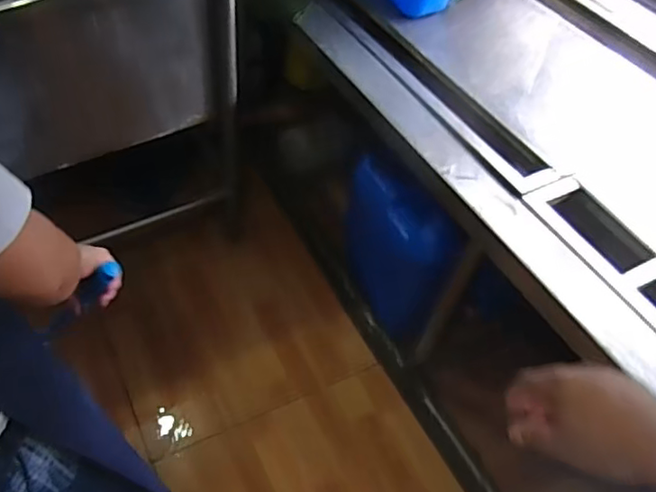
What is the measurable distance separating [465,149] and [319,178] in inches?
32.32

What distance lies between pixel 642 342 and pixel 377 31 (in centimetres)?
84.7

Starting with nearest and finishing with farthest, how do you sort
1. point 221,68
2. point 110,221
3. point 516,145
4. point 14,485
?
point 14,485 < point 516,145 < point 221,68 < point 110,221

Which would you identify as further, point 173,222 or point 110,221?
point 173,222

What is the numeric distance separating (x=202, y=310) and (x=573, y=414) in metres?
1.263

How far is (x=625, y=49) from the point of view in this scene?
1.390 metres

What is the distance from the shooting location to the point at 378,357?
173.8 cm

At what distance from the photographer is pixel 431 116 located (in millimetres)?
1223

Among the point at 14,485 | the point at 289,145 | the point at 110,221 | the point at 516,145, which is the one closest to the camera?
the point at 14,485

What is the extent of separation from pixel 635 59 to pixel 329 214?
35.38 inches

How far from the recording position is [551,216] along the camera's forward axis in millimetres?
1092

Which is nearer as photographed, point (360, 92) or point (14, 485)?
point (14, 485)

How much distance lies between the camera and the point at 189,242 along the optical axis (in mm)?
1713

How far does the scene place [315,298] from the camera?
5.565 feet

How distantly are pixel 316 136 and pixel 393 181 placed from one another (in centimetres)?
51.9

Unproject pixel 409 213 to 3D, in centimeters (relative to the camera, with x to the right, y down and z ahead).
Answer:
(17.6, -7.6, 144.2)

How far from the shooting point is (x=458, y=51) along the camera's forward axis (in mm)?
1404

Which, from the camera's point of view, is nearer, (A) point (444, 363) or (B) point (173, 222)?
(A) point (444, 363)

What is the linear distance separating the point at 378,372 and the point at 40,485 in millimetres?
1083

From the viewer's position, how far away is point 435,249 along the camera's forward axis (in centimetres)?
140.9

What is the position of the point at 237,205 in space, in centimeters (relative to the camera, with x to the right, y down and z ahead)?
(-26.2, -11.7, 169.4)

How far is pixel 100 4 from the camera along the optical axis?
3.649ft

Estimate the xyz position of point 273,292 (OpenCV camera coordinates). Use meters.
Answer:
(-0.158, 0.128, 1.675)
